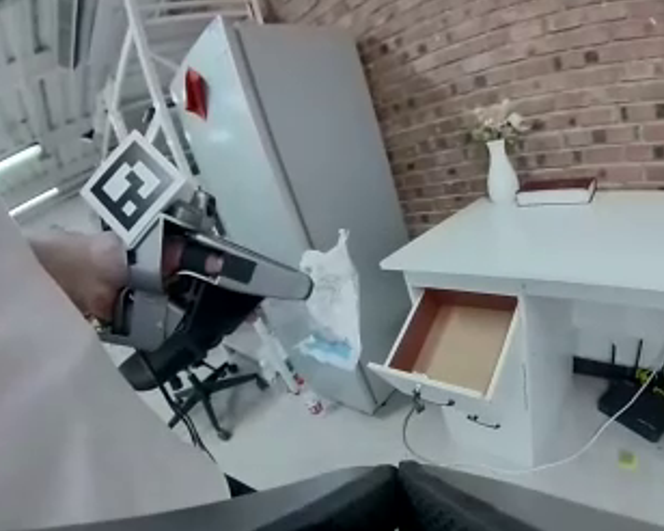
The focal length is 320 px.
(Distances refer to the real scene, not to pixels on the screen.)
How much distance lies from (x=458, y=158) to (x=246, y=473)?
1638 millimetres

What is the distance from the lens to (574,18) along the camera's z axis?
0.689m

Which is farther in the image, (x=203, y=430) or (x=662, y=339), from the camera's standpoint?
(x=203, y=430)

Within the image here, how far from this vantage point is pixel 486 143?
3.546ft

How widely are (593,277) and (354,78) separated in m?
1.142

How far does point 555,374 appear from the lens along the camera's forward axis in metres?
0.866

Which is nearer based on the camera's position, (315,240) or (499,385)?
(499,385)

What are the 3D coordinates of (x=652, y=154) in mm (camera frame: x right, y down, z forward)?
(928, -361, 677)

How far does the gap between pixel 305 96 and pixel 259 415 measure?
154.9 centimetres

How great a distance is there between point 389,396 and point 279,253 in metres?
0.838

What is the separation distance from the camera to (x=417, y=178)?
4.489ft

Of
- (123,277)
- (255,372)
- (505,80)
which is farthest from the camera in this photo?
(255,372)

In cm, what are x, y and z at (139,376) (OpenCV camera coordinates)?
(-97.1, 52.7, 149.0)

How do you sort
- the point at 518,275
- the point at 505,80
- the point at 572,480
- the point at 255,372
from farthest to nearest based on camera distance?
the point at 255,372, the point at 505,80, the point at 572,480, the point at 518,275

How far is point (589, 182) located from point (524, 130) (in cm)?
28.2

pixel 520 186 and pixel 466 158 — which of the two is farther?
pixel 466 158

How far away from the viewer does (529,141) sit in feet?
3.151

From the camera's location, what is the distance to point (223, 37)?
2.927 ft

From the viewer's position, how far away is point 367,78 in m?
1.328

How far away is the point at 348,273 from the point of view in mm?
274

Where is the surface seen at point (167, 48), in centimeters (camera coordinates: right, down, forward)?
(-85.6, -108.9, 145.8)

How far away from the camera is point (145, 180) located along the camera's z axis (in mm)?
234

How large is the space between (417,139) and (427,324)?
0.795m
